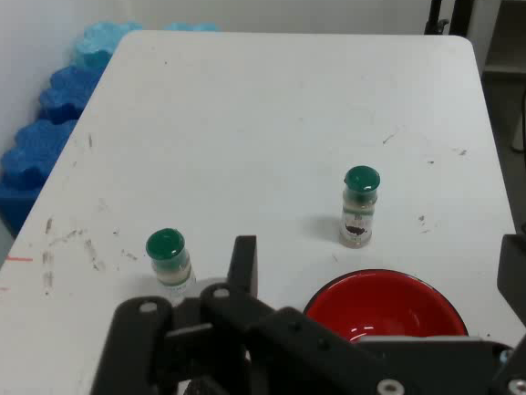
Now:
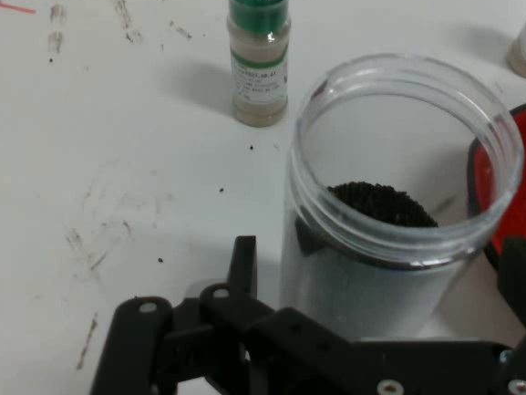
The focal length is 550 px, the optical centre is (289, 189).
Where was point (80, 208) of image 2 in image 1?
[76, 393]
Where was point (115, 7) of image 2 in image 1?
[84, 246]
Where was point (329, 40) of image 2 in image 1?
[226, 243]
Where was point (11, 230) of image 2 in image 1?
out of view
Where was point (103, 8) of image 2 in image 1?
[77, 248]
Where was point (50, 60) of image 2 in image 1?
[46, 293]
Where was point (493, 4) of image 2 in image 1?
[330, 197]
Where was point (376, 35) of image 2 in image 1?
[256, 234]
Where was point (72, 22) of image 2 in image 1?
[57, 262]
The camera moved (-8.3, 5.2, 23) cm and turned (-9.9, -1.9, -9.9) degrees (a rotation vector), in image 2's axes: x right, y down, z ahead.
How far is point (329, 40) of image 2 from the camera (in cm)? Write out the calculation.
Match in image 1: (226, 243)
Lens distortion: small
With the camera's turn undone = (226, 243) rotated by (9.9, 1.9, 9.9) degrees = (244, 138)
Disparity in y = 138 - 40 = 98 px
Pixels from centre = 138 - 189 = -51 px
Depth = (focal length × move down - pixels from centre × move ahead) / disparity = (550 × 5.2 - (-51) × 23) / 98 = (2860 - (-1173)) / 98 = 4033 / 98 = 41.2 cm
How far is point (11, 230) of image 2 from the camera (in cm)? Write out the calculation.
Match in image 1: out of view, so can't triangulate
Depth ≈ 32.0 cm
